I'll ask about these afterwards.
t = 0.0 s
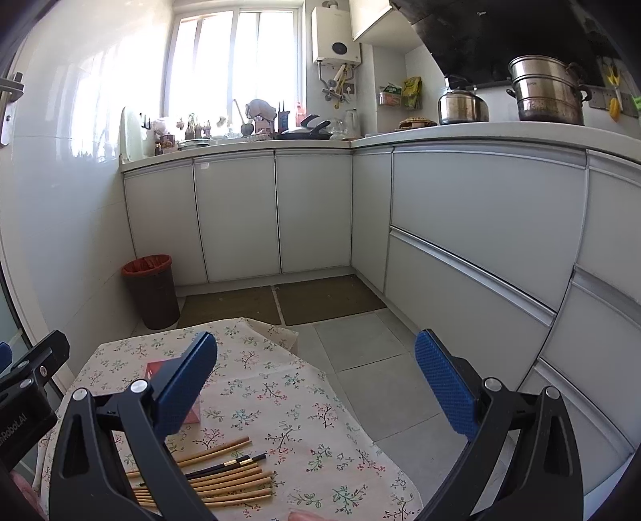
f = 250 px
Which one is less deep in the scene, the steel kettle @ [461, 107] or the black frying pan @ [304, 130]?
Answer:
The steel kettle
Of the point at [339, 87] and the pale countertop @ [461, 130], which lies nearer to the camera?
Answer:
The pale countertop @ [461, 130]
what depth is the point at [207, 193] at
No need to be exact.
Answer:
107 centimeters
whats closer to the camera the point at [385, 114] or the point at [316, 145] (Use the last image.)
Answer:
The point at [316, 145]
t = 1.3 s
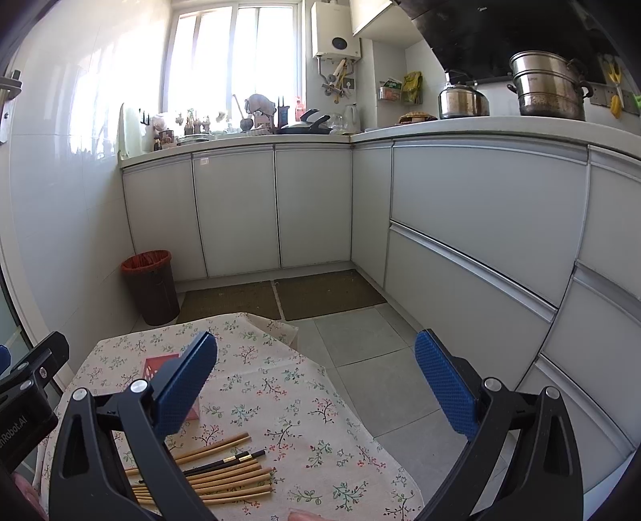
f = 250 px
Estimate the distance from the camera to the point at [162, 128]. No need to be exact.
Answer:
127 centimeters
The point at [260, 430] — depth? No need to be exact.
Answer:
32 centimeters
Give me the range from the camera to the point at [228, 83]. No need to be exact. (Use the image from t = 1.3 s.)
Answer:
136 centimeters
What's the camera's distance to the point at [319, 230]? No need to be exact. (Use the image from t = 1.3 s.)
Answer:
130 centimeters
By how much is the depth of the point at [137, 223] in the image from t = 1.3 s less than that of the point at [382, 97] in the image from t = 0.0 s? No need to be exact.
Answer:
25 centimeters
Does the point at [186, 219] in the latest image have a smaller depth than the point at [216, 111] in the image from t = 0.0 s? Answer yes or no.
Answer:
Yes
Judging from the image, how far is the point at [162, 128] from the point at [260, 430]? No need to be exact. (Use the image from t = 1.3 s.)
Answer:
181 centimeters
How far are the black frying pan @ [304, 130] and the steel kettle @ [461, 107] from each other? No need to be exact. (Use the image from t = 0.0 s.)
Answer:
86 centimeters
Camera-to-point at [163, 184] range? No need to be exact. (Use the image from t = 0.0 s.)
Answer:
98 centimeters
